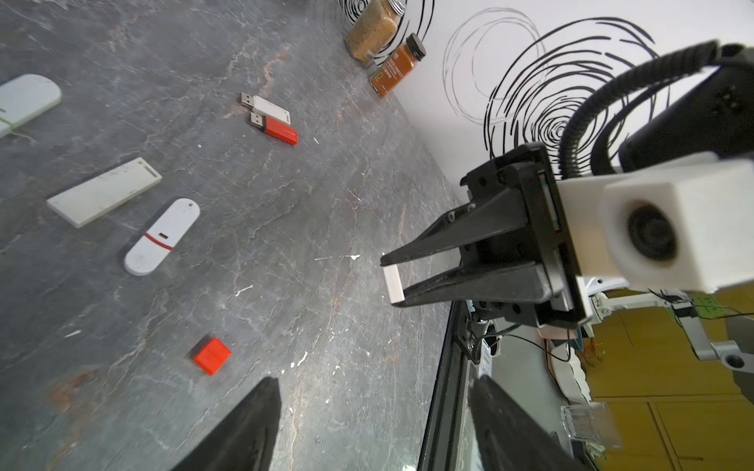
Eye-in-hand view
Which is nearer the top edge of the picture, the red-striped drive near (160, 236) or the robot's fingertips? The red-striped drive near (160, 236).
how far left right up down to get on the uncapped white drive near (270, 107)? 11.6 centimeters left / 7.7 centimeters up.
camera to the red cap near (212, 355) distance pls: 17.6 centimeters.
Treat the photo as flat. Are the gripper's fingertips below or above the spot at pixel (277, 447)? Above.
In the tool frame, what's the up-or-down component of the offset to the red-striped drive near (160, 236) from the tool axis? 0.8 centimeters up.
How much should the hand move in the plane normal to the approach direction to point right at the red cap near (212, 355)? 10.8 centimeters left / 5.7 centimeters down.
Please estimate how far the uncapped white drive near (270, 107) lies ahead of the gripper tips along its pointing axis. 26.2 centimeters.
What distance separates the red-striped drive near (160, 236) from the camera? 17.8 centimeters.
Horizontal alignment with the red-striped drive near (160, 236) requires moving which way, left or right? Left.
